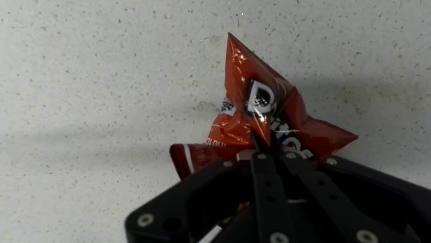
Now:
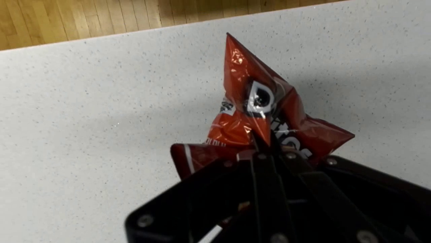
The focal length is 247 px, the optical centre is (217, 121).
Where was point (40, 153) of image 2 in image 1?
out of view
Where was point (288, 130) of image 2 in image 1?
moved
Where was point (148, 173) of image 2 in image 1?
[99, 43]
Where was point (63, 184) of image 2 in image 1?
out of view
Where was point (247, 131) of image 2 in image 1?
moved
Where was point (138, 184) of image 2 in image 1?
[79, 66]
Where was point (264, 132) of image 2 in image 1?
moved
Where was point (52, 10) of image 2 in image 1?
out of view
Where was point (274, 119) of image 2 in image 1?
moved
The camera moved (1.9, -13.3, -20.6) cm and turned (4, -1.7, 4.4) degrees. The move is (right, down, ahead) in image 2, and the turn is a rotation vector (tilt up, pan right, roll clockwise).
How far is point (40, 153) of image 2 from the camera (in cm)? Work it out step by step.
Same point in image 1: out of view, so can't triangulate
Depth ≈ 41.8 cm
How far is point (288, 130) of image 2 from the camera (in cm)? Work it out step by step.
Same point in image 1: it moved, so can't triangulate
Depth ≈ 16.0 cm
